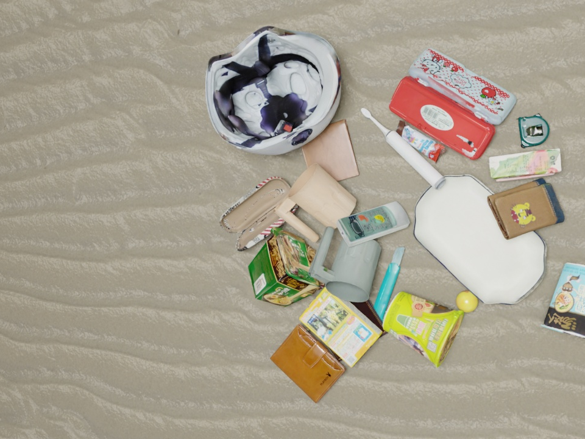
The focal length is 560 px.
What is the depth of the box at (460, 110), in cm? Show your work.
Edge pixels: (402, 78), (494, 133)
Physical span across the view ≈ 19.7 cm
Span in pixels = sqrt((494 - 402)^2 + (133 - 78)^2) = 107 px
Depth = focal length * physical span / span in pixels = 560 * 19.7 / 107 = 103.1 cm
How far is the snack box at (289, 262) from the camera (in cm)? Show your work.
Edge pixels: (284, 229), (284, 306)
Physical span across the view ≈ 14.6 cm
Span in pixels = 306 - 229 = 77 px
Depth = focal length * physical span / span in pixels = 560 * 14.6 / 77 = 106.2 cm
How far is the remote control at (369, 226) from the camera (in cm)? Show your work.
Edge pixels: (340, 234), (406, 213)
Physical span across the view ≈ 12.8 cm
Span in pixels = sqrt((406 - 340)^2 + (234 - 213)^2) = 69 px
Depth = focal length * physical span / span in pixels = 560 * 12.8 / 69 = 103.9 cm
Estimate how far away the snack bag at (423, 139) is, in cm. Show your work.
Edge pixels: (397, 125), (441, 155)
Physical span across the view ≈ 9.9 cm
Span in pixels = sqrt((441 - 397)^2 + (155 - 125)^2) = 53 px
Depth = focal length * physical span / span in pixels = 560 * 9.9 / 53 = 104.6 cm
